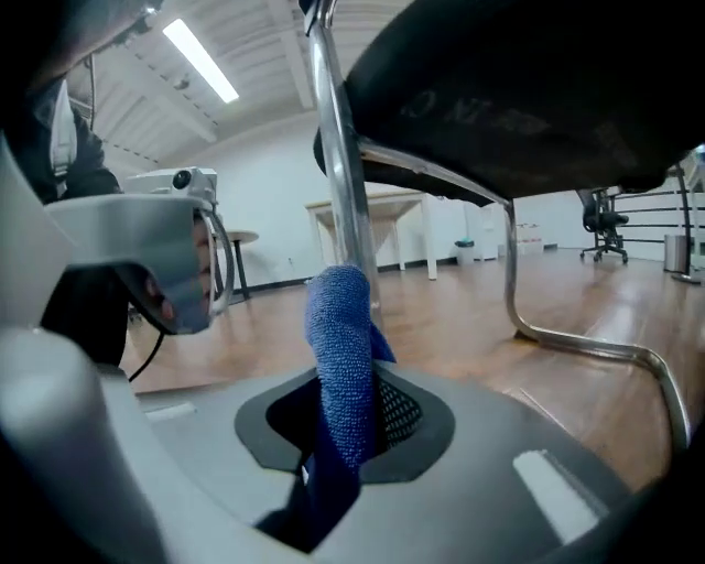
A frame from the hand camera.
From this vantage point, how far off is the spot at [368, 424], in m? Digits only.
0.070

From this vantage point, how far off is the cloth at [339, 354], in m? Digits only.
0.078

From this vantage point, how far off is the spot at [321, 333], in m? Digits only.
0.083

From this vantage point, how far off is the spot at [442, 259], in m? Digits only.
2.122

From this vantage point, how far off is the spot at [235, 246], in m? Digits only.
1.823

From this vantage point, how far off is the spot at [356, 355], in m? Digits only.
0.079

